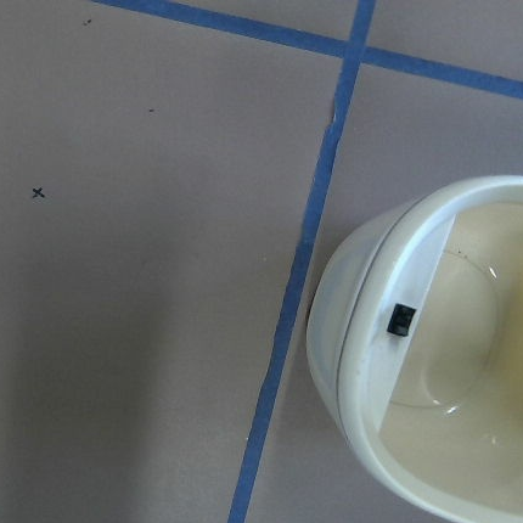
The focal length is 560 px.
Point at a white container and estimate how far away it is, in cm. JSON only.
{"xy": [461, 410], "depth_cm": 33.6}
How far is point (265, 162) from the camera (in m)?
0.34
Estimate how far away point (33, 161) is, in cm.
34.6
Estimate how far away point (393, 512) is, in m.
0.35
